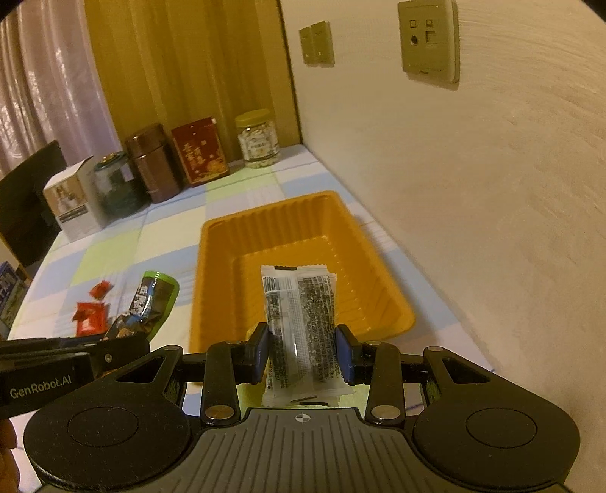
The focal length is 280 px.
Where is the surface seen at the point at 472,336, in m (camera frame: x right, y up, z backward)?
(0.198, -0.085, -0.278)

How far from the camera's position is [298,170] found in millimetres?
659

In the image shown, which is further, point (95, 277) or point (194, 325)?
point (95, 277)

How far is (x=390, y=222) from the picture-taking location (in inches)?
16.52

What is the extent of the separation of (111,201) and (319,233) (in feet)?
1.87

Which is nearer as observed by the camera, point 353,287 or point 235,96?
point 353,287

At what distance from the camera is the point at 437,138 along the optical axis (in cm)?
24.9

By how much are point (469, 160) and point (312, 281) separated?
194 mm

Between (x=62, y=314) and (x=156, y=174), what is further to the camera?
(x=156, y=174)

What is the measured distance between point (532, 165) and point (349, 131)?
36.0cm

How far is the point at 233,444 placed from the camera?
0.05 meters

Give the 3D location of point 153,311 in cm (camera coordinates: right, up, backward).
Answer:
(-10.4, -3.5, -18.0)

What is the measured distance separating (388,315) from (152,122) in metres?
0.74

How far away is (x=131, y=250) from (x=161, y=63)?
48.4cm

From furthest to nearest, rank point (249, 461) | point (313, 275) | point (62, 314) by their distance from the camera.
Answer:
1. point (62, 314)
2. point (313, 275)
3. point (249, 461)

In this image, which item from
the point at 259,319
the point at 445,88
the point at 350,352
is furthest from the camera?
the point at 259,319

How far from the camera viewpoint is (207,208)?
59.8 centimetres

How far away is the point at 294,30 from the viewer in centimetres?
50.5

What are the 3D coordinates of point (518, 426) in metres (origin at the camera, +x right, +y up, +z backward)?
(0.049, -0.037, -0.042)

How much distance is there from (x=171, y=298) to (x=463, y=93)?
0.29 m

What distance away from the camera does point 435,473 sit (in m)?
0.04

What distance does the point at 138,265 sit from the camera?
49.0 cm

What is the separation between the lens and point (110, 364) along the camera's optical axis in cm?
11.4
